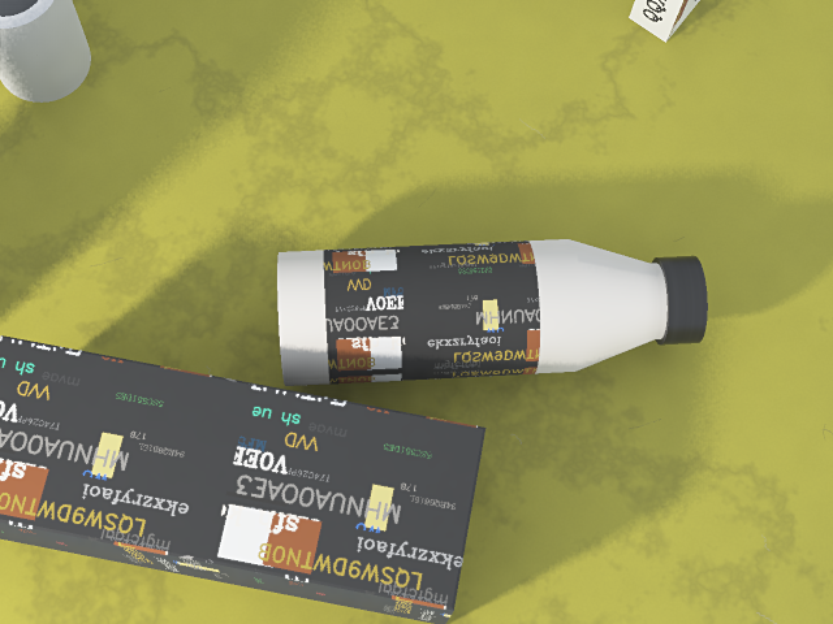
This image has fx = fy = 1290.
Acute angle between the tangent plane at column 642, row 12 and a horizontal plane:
90°
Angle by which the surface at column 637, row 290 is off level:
19°
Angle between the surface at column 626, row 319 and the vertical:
49°
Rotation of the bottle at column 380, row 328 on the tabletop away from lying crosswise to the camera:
4°
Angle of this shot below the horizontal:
71°
